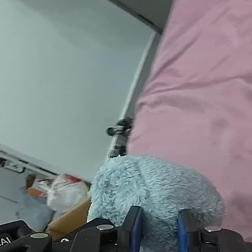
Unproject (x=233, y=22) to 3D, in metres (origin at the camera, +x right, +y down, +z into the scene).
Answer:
(0.138, -0.138, 0.366)

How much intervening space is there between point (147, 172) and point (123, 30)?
149.4cm

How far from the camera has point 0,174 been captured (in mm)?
2236

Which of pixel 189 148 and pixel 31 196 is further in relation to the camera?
pixel 31 196

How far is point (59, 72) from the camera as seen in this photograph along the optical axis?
1.368m

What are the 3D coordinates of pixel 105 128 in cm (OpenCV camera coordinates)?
(-9.7, 1.2, 145.7)

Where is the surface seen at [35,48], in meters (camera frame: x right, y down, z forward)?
(-0.418, -0.356, 1.321)

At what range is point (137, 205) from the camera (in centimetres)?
13.9

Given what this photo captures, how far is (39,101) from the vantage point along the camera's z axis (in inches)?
51.86

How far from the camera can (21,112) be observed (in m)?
1.274

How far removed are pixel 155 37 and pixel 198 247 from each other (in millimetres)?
1632

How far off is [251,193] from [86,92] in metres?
1.240

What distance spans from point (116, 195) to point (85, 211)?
195 mm

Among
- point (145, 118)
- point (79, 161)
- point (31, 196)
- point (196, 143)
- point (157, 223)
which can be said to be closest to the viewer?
point (157, 223)

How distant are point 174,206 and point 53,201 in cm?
128.1

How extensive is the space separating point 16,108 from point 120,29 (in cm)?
67.1

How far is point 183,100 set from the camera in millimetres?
384

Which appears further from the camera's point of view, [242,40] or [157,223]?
[242,40]

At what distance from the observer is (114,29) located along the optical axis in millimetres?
1519

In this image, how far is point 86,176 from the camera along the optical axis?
138.7 cm

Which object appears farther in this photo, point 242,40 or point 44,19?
point 44,19

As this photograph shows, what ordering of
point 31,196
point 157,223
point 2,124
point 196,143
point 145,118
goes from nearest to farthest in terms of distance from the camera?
point 157,223 → point 196,143 → point 145,118 → point 2,124 → point 31,196

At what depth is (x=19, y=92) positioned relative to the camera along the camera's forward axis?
1.275 metres
